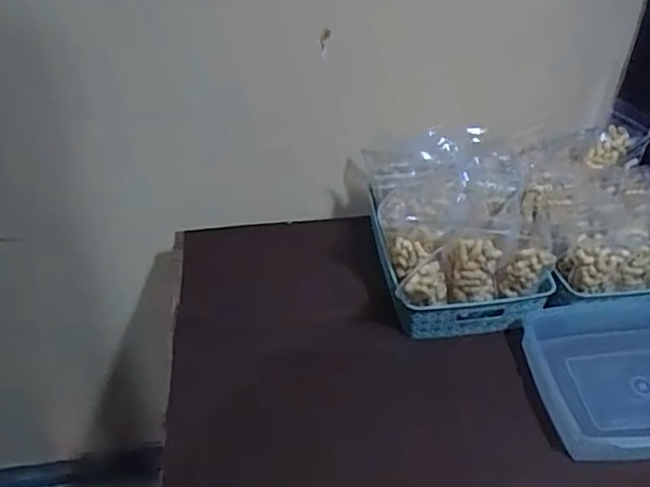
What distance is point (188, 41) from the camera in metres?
0.610

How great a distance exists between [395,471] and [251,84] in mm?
540

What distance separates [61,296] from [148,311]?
16.6 centimetres

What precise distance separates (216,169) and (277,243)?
19.2 cm

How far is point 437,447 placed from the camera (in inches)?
32.70

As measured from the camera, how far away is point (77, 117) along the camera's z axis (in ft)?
2.827

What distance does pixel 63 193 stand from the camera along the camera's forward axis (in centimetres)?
103.2

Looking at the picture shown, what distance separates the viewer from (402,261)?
0.884 metres

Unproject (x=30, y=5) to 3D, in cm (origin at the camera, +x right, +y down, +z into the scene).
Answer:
(-31.5, -25.6, 66.9)

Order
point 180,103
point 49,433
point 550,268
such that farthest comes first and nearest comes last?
point 49,433 > point 550,268 > point 180,103

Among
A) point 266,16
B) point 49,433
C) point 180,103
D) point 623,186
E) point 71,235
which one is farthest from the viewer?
point 49,433

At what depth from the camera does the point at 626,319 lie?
88.0 cm

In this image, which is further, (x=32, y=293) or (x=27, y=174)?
(x=32, y=293)

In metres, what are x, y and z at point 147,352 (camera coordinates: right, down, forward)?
(-0.378, 0.232, 1.320)

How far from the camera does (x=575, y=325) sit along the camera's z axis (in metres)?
0.887

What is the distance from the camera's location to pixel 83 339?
129.2 centimetres

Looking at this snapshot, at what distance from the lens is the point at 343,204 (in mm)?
1200

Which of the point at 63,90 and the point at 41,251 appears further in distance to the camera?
the point at 41,251

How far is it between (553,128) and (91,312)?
0.965 meters

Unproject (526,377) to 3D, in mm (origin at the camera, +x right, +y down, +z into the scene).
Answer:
(273, 181, 822)

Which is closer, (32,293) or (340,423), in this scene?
(340,423)

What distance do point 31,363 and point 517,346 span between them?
1.008 m

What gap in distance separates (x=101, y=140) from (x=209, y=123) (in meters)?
0.198
